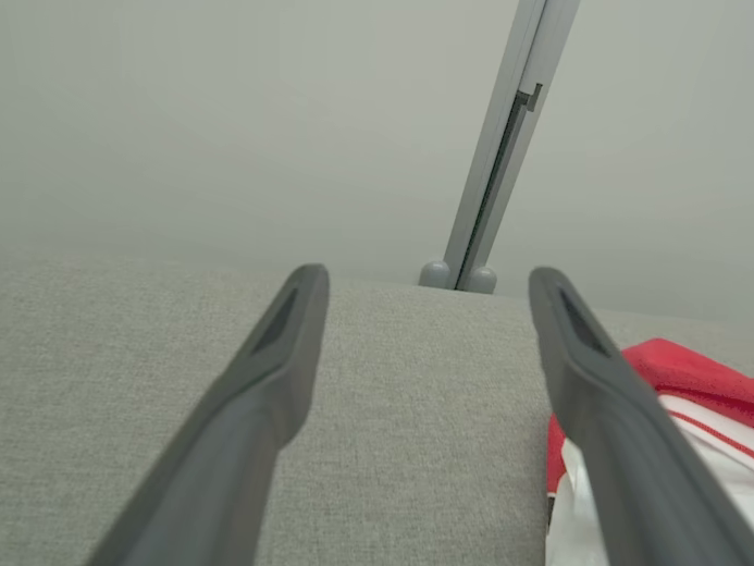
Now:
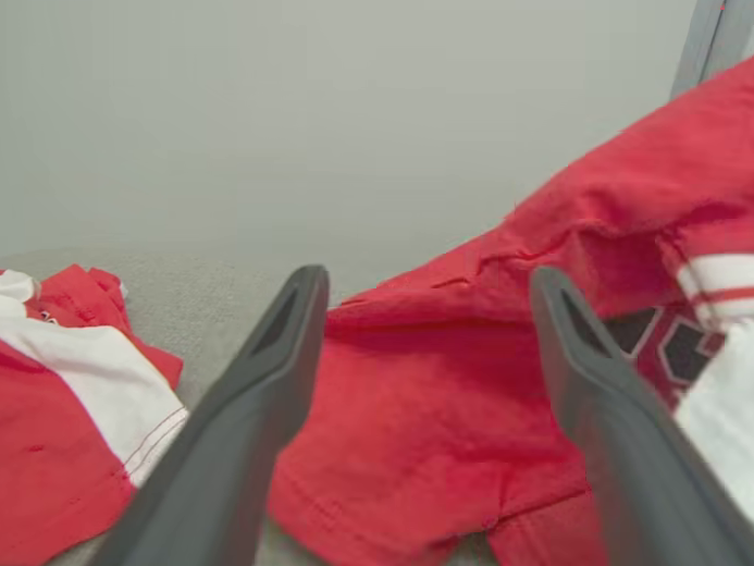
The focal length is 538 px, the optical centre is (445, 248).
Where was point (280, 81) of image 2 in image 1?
[55, 27]
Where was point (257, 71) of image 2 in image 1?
[25, 13]
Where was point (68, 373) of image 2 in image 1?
out of view
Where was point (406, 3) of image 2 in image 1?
out of view
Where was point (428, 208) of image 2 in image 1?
[242, 184]
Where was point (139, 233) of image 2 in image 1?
out of view
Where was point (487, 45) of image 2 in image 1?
[306, 9]
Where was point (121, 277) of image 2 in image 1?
out of view
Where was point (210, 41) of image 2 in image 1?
out of view
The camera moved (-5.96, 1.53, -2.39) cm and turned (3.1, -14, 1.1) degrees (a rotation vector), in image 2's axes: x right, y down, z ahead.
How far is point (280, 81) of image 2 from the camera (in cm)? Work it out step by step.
Match in image 1: (55, 27)
Lens distortion: too large to triangulate
Depth ≈ 65.9 cm
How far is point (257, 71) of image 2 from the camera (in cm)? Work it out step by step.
Match in image 1: (25, 13)
Lens distortion: too large to triangulate
Depth ≈ 65.5 cm
